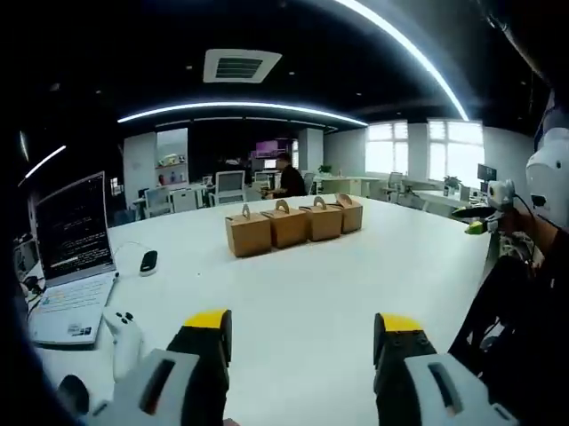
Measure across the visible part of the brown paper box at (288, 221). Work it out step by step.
Actual span ≈ 9.8 cm
Opposite edges: (271, 228), (305, 216)
Apparent span = √((305 − 271)² + (228 − 216)²) = 36 px
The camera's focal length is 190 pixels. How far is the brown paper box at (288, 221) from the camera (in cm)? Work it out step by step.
Depth = focal length × actual span ÷ apparent span = 190 × 9.8 ÷ 36 = 51.7 cm
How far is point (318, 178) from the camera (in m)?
3.966
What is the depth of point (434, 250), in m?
0.432
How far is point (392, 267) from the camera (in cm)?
37.2
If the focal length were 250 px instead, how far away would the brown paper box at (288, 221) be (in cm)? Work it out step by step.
Depth = focal length × actual span ÷ apparent span = 250 × 9.8 ÷ 36 = 68.1 cm
